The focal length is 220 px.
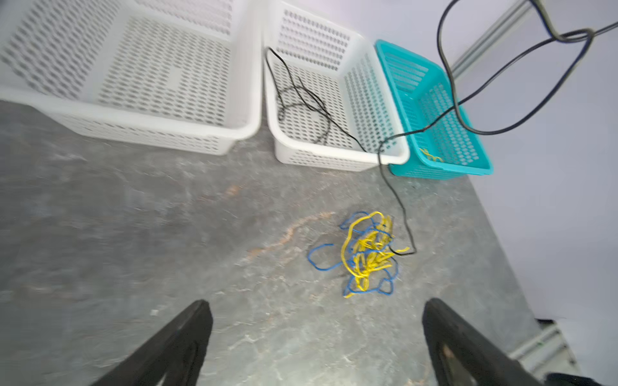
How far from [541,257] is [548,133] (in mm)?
300

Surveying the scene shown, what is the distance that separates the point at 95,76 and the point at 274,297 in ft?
1.327

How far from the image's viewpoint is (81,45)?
308mm

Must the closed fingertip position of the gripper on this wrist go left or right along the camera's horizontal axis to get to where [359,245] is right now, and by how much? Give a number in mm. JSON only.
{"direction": "right", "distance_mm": 80}

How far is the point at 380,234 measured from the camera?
41.7 centimetres

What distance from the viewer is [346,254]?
38.6 cm

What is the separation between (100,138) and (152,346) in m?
0.353

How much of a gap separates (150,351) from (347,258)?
0.345 meters

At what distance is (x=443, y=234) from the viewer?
51.5cm

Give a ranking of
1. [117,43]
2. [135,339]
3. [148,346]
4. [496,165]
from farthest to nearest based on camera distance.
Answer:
[496,165] → [117,43] → [135,339] → [148,346]

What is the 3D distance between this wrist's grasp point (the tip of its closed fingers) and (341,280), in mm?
289

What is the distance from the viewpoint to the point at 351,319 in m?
0.345

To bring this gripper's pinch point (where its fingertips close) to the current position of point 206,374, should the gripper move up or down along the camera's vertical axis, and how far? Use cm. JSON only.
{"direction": "down", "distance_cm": 14.8}

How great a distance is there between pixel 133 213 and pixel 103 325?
0.391 ft

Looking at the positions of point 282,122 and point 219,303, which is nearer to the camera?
point 219,303

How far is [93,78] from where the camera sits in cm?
32.0

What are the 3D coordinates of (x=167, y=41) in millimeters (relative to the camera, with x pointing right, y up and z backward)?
(-273, 261, -408)

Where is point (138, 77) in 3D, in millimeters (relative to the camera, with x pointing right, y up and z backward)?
(-287, 173, -356)

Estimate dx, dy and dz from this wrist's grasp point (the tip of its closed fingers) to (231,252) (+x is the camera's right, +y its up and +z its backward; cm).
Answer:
(-11.7, -3.4, -21.9)

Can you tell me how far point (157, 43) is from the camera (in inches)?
15.67

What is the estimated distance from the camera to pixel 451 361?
0.079m

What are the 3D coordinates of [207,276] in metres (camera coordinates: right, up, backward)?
(-0.141, -0.108, -0.290)

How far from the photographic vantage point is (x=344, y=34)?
20.21 inches

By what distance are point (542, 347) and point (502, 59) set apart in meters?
0.719

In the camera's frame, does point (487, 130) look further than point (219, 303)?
Yes

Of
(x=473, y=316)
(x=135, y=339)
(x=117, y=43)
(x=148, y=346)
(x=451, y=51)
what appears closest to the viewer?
(x=148, y=346)
